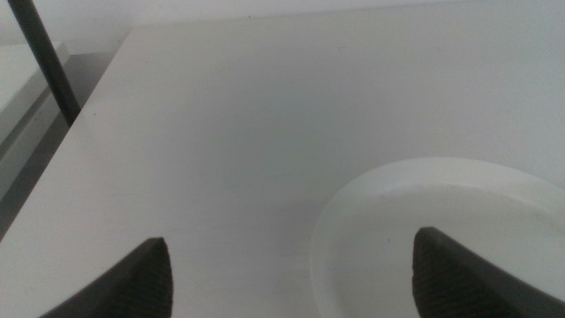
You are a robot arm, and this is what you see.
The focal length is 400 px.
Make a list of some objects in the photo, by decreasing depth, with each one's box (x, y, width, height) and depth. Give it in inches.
black metal pole: [8, 0, 72, 125]; 15.9 in
white plate: [311, 158, 254, 160]; 10.5 in

